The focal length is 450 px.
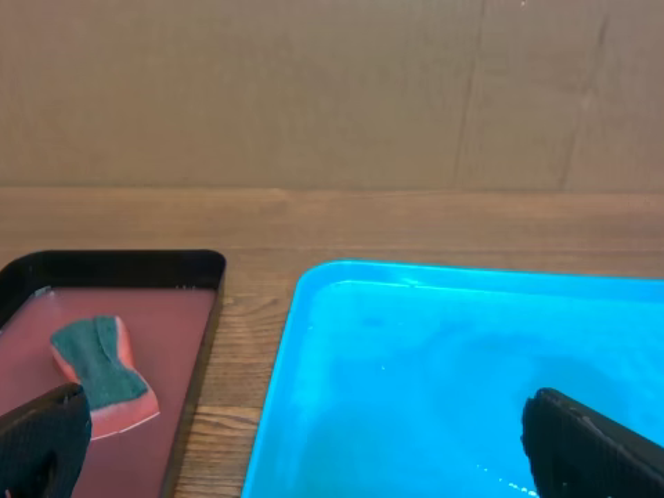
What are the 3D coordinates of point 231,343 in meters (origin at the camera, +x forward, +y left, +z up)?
(0.347, 0.079, -0.074)

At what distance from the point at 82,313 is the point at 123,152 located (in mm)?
305

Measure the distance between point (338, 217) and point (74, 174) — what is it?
15.05 inches

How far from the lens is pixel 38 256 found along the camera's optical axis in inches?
14.70

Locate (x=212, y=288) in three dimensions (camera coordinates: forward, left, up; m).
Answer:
(0.398, 0.108, -0.035)

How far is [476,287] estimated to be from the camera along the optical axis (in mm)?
409

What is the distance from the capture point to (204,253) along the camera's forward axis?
0.389m

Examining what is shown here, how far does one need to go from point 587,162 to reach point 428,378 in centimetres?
43.8

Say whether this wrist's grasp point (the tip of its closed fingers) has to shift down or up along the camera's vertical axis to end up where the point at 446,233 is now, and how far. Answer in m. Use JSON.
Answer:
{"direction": "up", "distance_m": 0.052}

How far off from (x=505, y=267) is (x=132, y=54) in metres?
0.495

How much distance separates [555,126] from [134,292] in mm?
530

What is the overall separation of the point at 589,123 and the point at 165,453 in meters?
0.596

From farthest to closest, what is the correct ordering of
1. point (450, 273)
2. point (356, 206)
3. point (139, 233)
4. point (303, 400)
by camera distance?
1. point (356, 206)
2. point (139, 233)
3. point (450, 273)
4. point (303, 400)

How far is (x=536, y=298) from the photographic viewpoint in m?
0.400

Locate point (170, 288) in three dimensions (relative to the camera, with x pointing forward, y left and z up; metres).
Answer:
(0.398, 0.146, -0.036)

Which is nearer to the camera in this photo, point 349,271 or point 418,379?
point 418,379

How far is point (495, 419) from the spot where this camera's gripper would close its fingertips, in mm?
236

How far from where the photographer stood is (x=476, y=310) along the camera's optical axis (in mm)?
385

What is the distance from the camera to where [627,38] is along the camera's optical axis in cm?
52.9

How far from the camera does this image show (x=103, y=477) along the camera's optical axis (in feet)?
0.797

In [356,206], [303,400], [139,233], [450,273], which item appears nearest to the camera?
[303,400]

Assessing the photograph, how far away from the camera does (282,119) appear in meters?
0.573

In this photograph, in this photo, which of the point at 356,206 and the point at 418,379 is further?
the point at 356,206

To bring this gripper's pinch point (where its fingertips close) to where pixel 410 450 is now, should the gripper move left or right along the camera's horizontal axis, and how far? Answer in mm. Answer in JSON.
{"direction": "right", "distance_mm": 52}

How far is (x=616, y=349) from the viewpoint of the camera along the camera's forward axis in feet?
1.142

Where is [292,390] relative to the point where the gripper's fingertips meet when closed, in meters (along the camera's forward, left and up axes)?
(0.209, 0.021, -0.062)

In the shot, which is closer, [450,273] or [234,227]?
[450,273]
